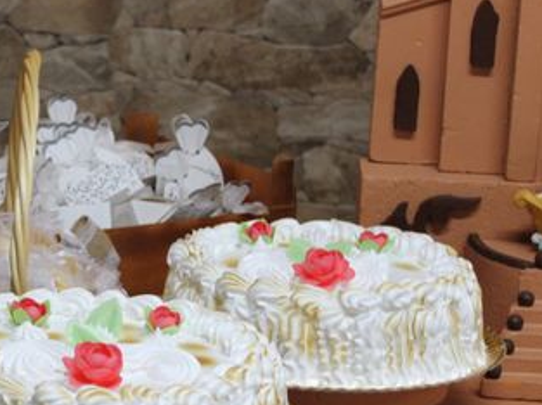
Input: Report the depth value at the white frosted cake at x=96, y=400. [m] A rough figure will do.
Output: Roughly 1.40 meters.
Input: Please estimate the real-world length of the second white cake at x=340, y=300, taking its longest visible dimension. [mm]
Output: Looks like 248 millimeters.
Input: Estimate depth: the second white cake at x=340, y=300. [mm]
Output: I'd say 1629 millimeters.
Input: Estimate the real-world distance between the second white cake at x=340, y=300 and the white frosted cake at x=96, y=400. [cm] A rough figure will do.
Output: About 31 centimeters apart.
